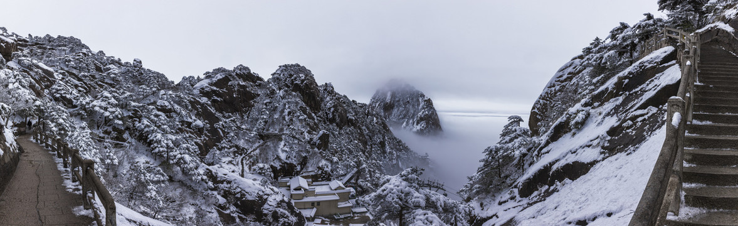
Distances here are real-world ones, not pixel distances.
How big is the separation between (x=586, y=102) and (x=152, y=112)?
146 ft

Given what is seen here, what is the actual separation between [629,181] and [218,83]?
79.6 meters

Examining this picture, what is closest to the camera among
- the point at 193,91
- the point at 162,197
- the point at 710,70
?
the point at 710,70

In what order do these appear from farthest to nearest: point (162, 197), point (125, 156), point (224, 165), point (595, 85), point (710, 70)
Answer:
point (224, 165)
point (125, 156)
point (162, 197)
point (595, 85)
point (710, 70)

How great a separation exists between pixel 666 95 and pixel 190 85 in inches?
3187

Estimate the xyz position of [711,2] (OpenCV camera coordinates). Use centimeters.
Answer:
(2885, -933, 2631)

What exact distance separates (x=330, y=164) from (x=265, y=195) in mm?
34943

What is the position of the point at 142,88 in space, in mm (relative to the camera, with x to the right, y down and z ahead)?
(-33603, -3574, 46219)

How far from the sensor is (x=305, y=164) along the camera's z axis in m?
70.4

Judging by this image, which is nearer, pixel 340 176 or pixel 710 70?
pixel 710 70

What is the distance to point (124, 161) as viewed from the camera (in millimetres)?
32656

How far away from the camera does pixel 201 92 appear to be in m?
70.2

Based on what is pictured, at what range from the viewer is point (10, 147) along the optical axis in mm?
11961

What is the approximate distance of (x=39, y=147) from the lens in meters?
17.1

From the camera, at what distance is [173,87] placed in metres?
65.2

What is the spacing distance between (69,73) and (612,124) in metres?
66.7

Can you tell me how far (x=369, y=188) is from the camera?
60.6 meters

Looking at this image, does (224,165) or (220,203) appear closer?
(220,203)

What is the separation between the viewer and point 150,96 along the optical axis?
155 ft

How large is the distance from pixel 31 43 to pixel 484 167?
8955 centimetres

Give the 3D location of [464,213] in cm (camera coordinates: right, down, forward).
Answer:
(375, 393, 1220)

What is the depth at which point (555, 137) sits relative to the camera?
846 inches

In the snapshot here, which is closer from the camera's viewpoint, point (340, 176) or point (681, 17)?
point (681, 17)
